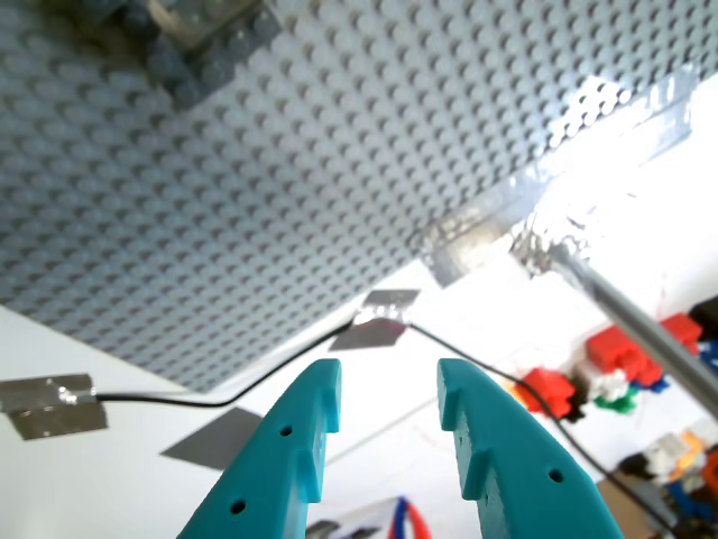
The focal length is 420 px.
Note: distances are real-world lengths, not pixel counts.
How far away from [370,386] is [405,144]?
158mm

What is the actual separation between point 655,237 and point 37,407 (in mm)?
322

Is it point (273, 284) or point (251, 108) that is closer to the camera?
point (251, 108)

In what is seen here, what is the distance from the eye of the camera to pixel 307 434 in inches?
3.69

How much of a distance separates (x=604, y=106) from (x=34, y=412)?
26.2 centimetres

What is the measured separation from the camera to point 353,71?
4.82 inches

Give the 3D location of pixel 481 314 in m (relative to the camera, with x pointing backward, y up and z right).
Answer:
(-0.246, -0.011, 0.079)

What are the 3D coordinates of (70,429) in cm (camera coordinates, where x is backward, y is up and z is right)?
(-19.6, -6.1, -12.7)

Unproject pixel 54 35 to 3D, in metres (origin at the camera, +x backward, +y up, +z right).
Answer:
(-0.099, 0.061, -0.068)

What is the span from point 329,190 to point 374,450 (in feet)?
0.762

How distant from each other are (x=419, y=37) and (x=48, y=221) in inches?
4.87

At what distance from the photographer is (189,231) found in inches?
5.62

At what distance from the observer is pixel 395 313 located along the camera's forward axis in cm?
21.8

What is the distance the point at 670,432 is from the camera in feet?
2.183

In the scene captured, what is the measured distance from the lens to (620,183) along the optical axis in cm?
19.7

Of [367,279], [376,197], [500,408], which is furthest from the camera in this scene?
[367,279]

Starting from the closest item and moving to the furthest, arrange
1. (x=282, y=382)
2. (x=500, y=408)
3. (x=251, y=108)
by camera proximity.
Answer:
1. (x=500, y=408)
2. (x=251, y=108)
3. (x=282, y=382)

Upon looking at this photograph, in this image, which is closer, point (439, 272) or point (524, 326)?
point (439, 272)

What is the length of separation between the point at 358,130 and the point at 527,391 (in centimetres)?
26.9

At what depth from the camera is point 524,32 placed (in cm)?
13.3

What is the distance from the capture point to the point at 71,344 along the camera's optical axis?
0.167 metres

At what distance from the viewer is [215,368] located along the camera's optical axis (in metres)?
0.200

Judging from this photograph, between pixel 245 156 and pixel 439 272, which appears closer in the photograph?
pixel 245 156
